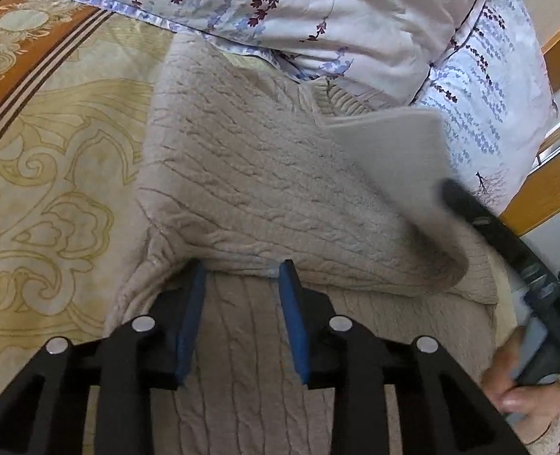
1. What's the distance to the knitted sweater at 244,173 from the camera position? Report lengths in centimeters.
approximately 15.8 cm
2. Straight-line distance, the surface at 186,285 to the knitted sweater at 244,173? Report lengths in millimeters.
approximately 77 mm
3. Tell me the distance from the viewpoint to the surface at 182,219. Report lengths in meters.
approximately 0.118 m
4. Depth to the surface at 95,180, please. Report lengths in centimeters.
approximately 11.4 cm
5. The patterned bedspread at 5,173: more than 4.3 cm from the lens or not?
yes
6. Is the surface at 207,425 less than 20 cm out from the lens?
yes
